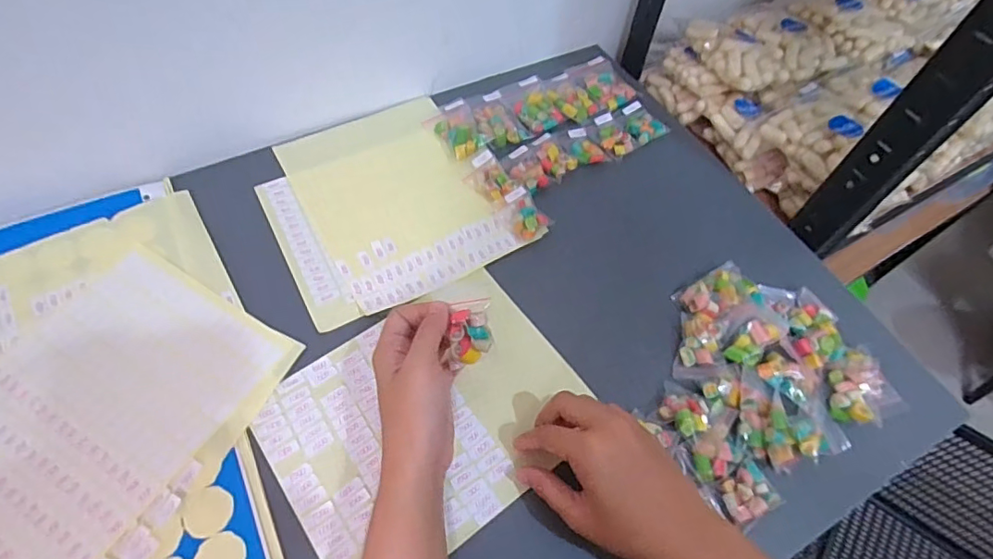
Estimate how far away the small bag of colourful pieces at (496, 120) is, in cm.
52.3
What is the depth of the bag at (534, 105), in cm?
53.0
